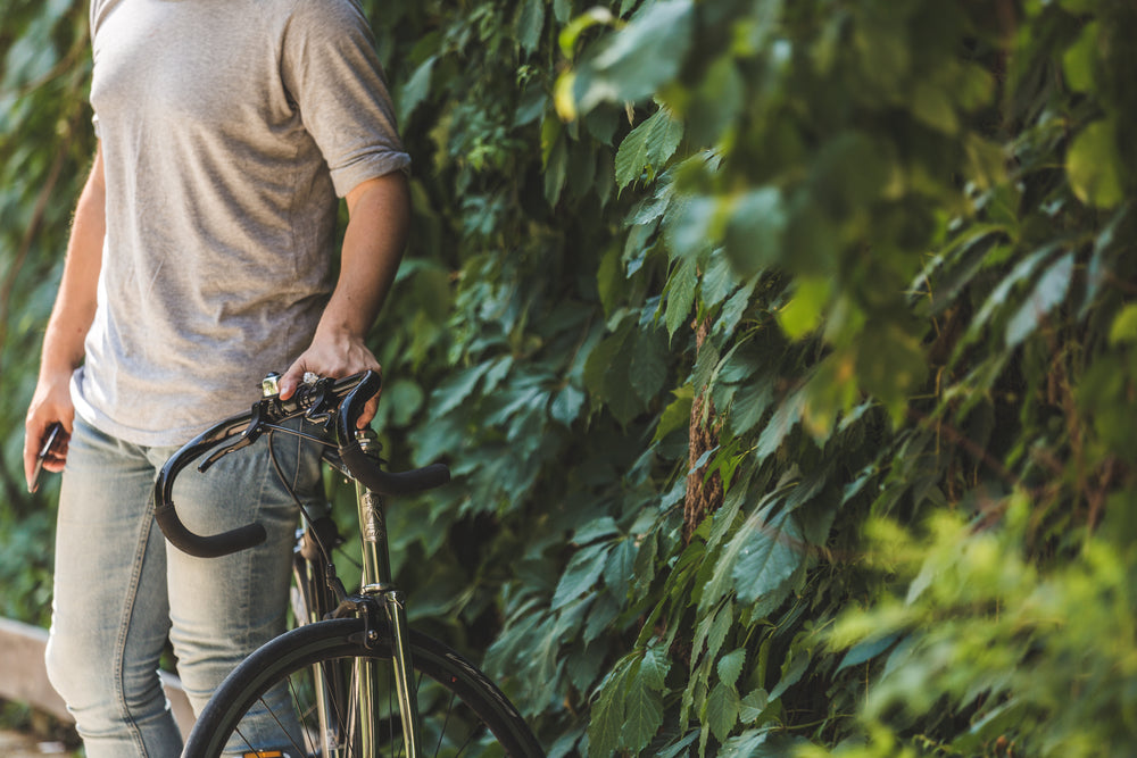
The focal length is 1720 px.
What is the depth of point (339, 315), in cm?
221.6
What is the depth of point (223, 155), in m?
2.260
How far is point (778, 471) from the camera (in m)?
2.131
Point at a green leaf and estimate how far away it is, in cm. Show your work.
Location: (765, 555)
Endpoints: (744, 602), (787, 509)
Size in pixels = sqrt((787 - 744)**2 + (602 - 509)**2) = 102 px
Actual size ~ 12.0 cm
Depth = focal length * actual size / size in pixels = 1720 * 12.0 / 102 = 202.4 cm
